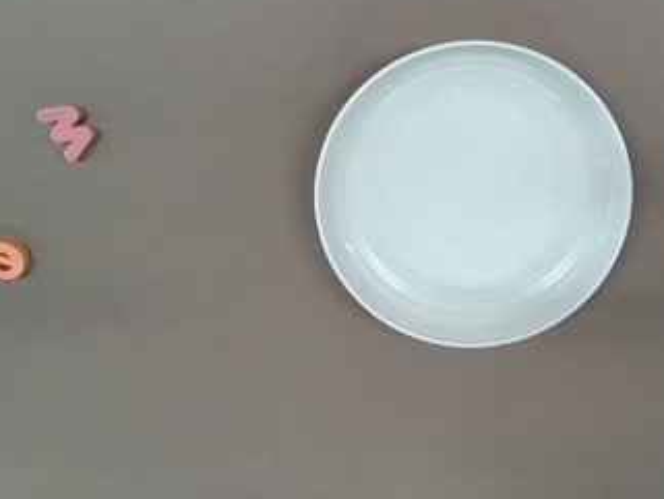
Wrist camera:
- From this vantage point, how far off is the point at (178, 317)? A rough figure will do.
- It's roughly 22 inches from the lens.
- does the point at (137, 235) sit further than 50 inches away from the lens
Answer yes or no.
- No
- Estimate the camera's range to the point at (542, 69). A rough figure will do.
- Around 18 inches.
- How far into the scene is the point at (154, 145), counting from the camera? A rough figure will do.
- It's roughly 21 inches from the lens.
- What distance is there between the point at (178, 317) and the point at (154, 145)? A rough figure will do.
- My estimate is 5 inches.
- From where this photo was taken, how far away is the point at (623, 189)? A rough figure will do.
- 19 inches.
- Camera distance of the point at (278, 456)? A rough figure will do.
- 23 inches or so.
